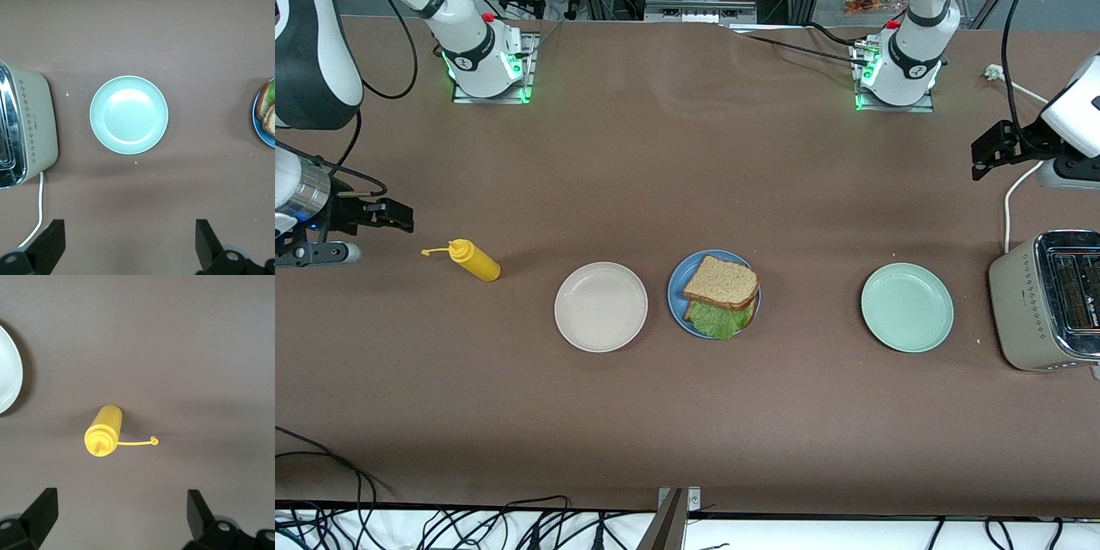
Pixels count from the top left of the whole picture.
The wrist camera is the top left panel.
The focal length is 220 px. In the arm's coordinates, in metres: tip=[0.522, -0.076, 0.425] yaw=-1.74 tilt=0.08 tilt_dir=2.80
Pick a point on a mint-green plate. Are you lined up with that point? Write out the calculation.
Mint-green plate: at (129, 114)
Where the gripper would land: (143, 136)
Gap right in the picture ≈ -0.035 m
Gap up in the picture ≈ 0.058 m
Picture right, in the arm's axes = (cos(yaw), sin(yaw)) = (cos(-1.74), sin(-1.74)) = (-0.168, -0.986)
Picture up, in the arm's axes = (-sin(yaw), cos(yaw)) = (0.986, -0.168)
Move = gap right × picture right + gap up × picture up = -0.035 × (-0.168, -0.986) + 0.058 × (0.986, -0.168) = (0.063, 0.025) m
New position = tip + move = (0.522, -0.076) + (0.063, 0.025) = (0.585, -0.051) m
Distance to move = √(0.063² + 0.025²) = 0.068 m
Lined up (within 0.02 m)? 0.068 ≥ 0.02, so no
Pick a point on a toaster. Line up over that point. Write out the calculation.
Toaster: at (0, 122)
Where the gripper would land: (143, 136)
Gap right in the picture ≈ -0.259 m
Gap up in the picture ≈ 0.058 m
Picture right, in the arm's axes = (cos(yaw), sin(yaw)) = (cos(-1.74), sin(-1.74)) = (-0.168, -0.986)
Picture up, in the arm's axes = (-sin(yaw), cos(yaw)) = (0.986, -0.168)
Move = gap right × picture right + gap up × picture up = -0.259 × (-0.168, -0.986) + 0.058 × (0.986, -0.168) = (0.101, 0.246) m
New position = tip + move = (0.522, -0.076) + (0.101, 0.246) = (0.623, 0.170) m
Distance to move = √(0.101² + 0.246²) = 0.266 m
Lined up already (within 0.02 m)? 0.266 ≥ 0.02, so no
